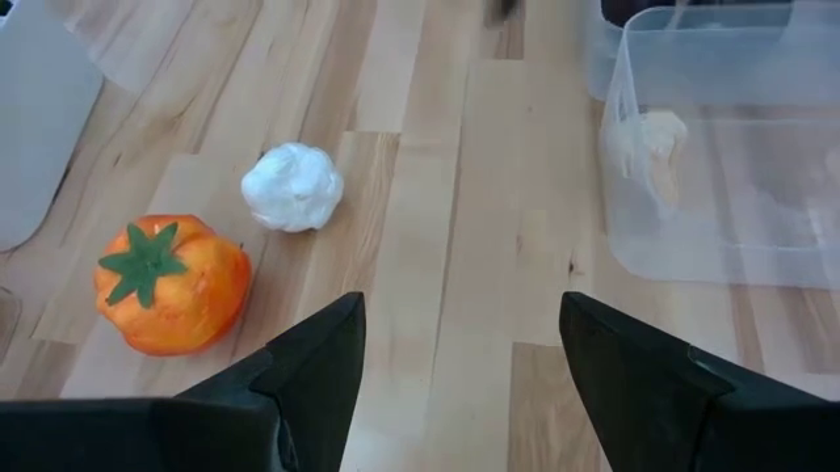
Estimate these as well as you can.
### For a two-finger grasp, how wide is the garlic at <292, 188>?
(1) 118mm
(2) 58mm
2

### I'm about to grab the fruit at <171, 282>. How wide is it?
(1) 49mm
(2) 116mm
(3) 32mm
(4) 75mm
4

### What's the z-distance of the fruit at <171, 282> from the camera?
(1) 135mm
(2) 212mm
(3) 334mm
2

